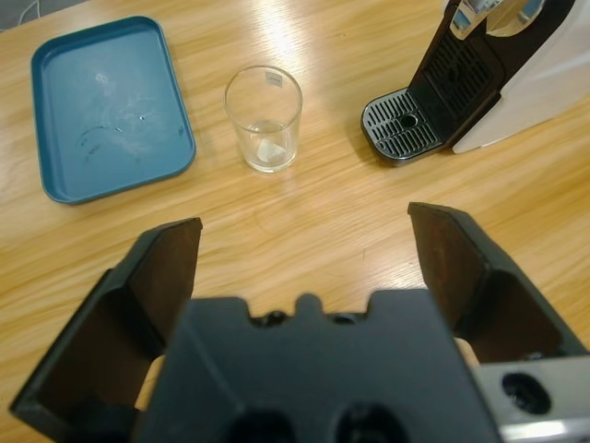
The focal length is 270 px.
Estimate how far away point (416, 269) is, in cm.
30.5
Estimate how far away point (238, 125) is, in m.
0.251
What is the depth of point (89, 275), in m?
0.287
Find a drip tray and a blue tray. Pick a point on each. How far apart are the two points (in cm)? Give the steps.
Drip tray: at (396, 126), depth ≈ 31.8 cm
Blue tray: at (112, 120), depth ≈ 32.6 cm
Difference across the image ≈ 33.9 cm
Depth difference = 32.6 − 31.8 = 0.8 cm
Total distance = √(difference across the image² + depth difference²) = √(33.9² + 0.8²) = 33.9 cm
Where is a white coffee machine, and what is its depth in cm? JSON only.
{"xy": [504, 65], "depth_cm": 21.6}
